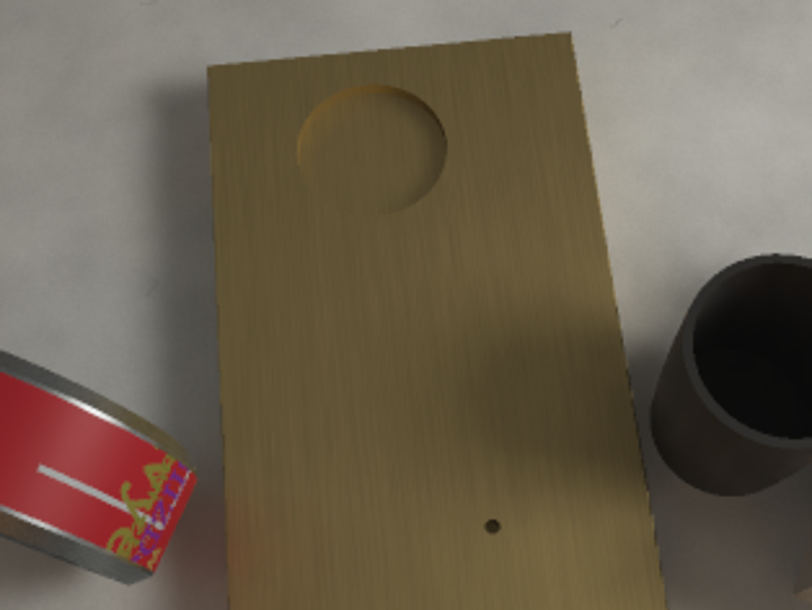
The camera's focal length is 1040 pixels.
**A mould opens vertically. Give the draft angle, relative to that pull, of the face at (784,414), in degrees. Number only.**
90

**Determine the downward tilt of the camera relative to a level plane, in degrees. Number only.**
67

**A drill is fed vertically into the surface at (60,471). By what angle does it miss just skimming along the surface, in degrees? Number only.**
50

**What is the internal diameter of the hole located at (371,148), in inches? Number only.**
2

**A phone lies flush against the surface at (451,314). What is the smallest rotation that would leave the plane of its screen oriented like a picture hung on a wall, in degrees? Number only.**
90

